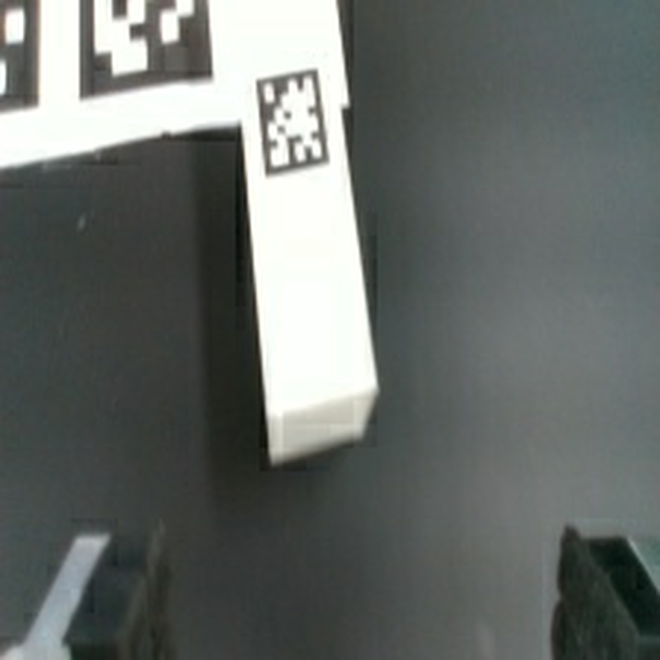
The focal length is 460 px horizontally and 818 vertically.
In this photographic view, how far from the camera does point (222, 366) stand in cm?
15.6

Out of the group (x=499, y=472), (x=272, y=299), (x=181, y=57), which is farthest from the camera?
(x=181, y=57)

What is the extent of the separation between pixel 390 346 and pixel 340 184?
4.0 centimetres

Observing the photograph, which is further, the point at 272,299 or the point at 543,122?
the point at 543,122

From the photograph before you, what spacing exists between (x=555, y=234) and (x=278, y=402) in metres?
0.116

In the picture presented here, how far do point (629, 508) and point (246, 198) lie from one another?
0.479 ft

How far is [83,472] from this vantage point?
145mm

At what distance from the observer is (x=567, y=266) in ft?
0.576

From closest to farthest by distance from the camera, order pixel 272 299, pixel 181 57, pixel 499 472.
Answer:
pixel 272 299
pixel 499 472
pixel 181 57

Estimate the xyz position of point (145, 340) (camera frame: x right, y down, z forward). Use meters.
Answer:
(-0.063, 0.003, 0.155)

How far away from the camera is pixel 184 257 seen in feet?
0.532

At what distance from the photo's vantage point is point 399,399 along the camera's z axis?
0.159 m

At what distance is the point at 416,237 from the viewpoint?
0.172 metres

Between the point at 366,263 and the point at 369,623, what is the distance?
0.069 m

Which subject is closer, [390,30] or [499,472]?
[499,472]

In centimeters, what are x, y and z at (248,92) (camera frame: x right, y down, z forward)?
(-2.6, -4.0, 14.3)

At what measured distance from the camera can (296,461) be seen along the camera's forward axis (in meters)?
0.152

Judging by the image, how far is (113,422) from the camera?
14.9cm

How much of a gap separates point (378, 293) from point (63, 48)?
12.8 cm

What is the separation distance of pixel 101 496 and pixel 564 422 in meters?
0.154

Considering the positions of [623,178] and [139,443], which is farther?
[623,178]

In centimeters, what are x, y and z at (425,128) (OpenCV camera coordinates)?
(3.6, -4.3, 18.2)

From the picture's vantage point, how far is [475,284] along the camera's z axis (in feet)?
0.560
